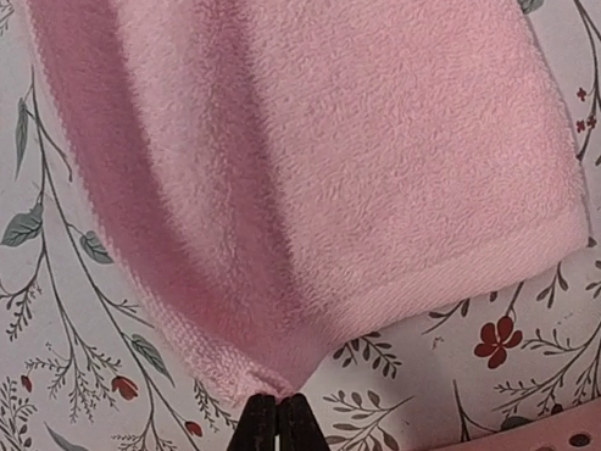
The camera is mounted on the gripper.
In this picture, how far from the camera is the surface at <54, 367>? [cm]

15.0 centimetres.

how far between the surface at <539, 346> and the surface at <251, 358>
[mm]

103 millimetres.

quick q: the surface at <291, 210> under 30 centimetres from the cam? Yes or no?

Yes.

